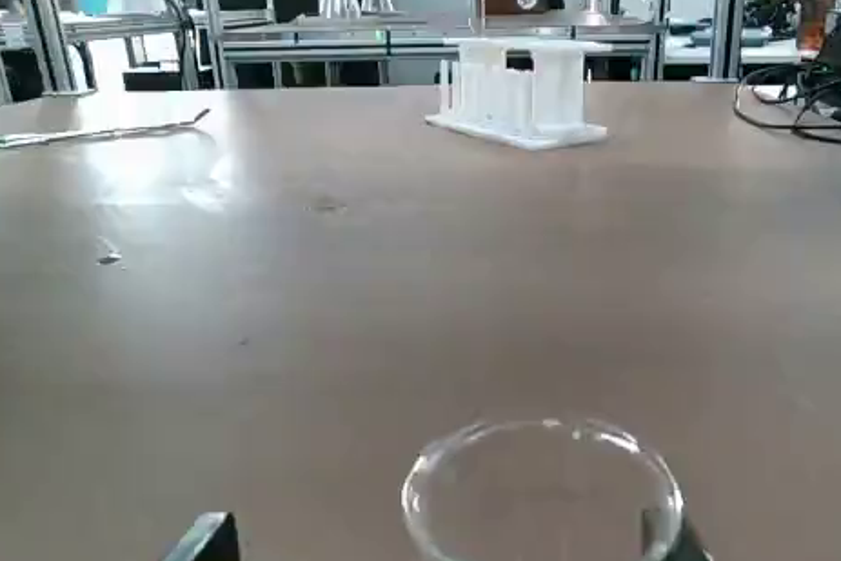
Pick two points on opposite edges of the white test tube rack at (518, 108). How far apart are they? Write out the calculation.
Actual span ≈ 11.3 cm
Edge pixels: (516, 145), (520, 38)
Span in the image = √((520 − 516)² + (145 − 38)²) = 107 px
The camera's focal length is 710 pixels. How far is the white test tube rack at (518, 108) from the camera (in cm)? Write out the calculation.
Distance = focal length × actual span ÷ span in the image = 710 × 11.3 ÷ 107 = 75.0 cm
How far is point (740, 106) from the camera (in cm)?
94.2
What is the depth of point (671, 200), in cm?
51.2
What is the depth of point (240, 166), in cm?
64.2
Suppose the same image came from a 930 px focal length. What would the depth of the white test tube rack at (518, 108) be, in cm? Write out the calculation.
Distance = focal length × actual span ÷ span in the image = 930 × 11.3 ÷ 107 = 98.2 cm
